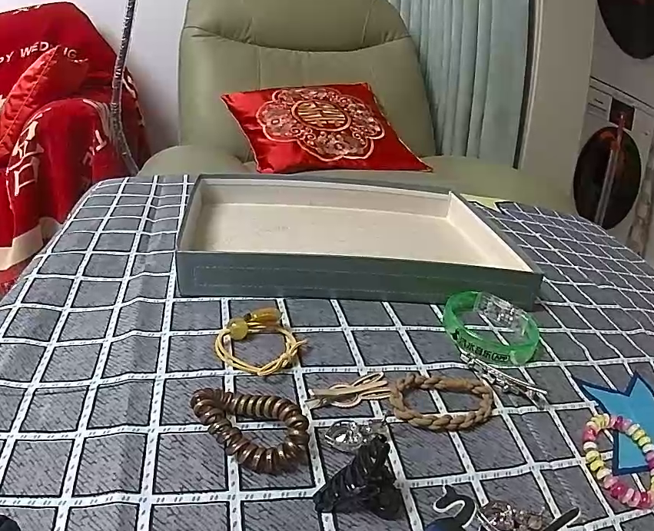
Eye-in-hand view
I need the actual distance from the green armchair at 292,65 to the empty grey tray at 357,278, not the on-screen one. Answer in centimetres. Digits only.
117
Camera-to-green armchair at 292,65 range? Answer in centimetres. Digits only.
134
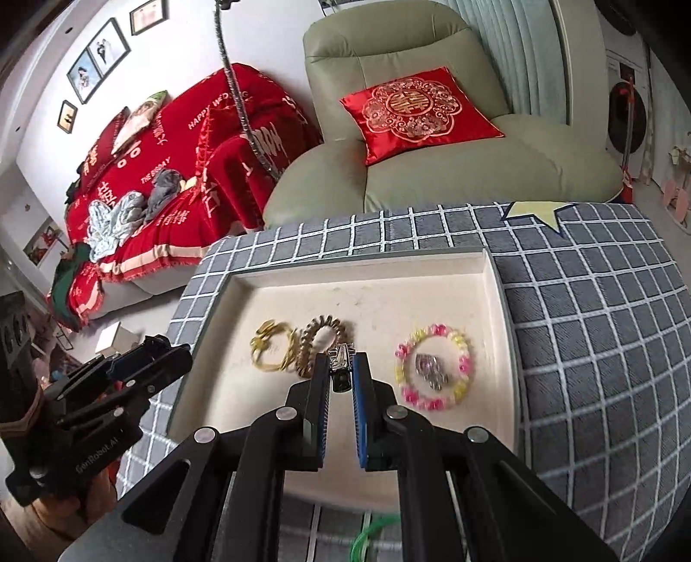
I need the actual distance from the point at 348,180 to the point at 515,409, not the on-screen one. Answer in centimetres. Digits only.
58
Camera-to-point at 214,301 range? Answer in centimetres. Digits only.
29
